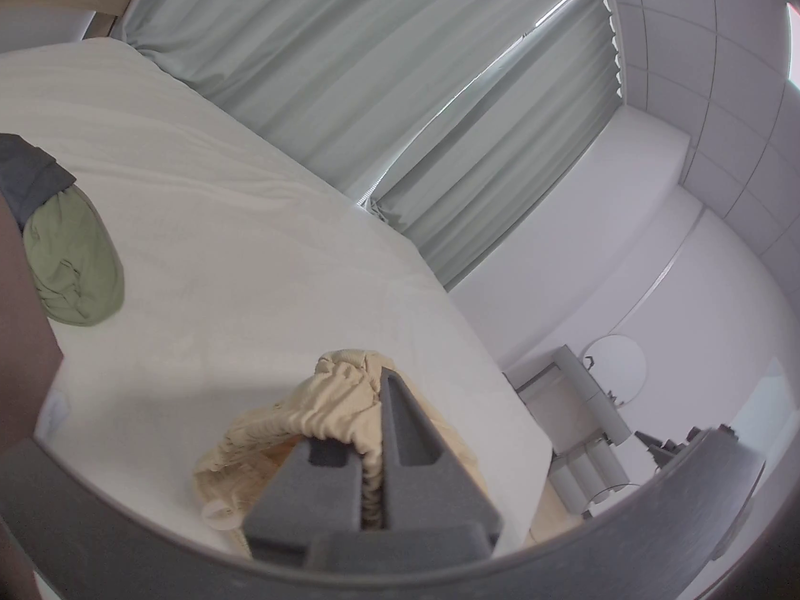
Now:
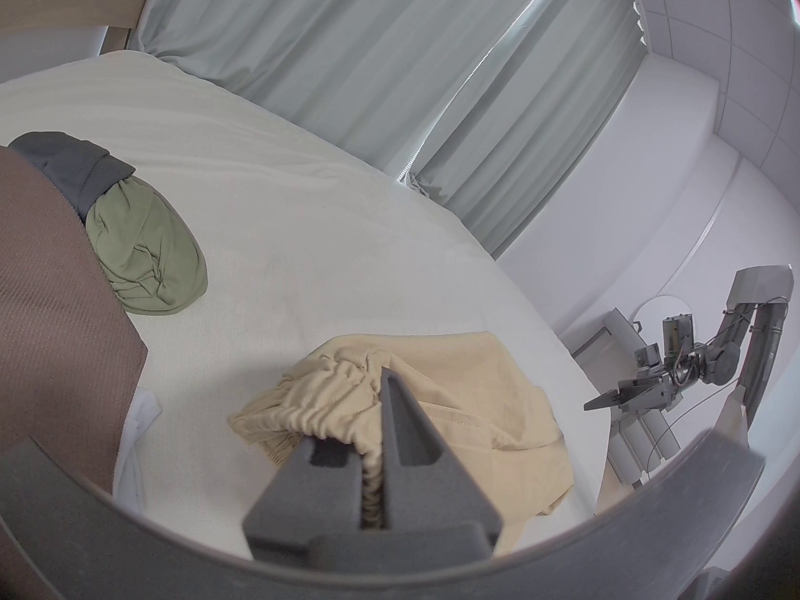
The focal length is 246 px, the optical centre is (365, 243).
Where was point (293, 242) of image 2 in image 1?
[219, 265]
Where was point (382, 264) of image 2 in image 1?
[312, 293]
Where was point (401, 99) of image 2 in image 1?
[370, 125]
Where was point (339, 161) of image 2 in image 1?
[296, 180]
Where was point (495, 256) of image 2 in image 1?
[447, 288]
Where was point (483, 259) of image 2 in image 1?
[433, 291]
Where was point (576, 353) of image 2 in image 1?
[522, 387]
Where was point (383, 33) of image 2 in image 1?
[361, 59]
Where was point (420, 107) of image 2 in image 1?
[388, 135]
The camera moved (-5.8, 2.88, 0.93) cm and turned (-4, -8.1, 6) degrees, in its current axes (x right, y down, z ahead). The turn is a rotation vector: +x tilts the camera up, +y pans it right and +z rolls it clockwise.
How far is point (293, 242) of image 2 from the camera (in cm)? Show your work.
Same point in image 1: (219, 265)
Lens distortion: too large to triangulate
Depth ≈ 34.4 cm
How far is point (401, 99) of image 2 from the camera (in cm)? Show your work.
Same point in image 1: (370, 125)
Lens distortion: too large to triangulate
Depth ≈ 107.5 cm
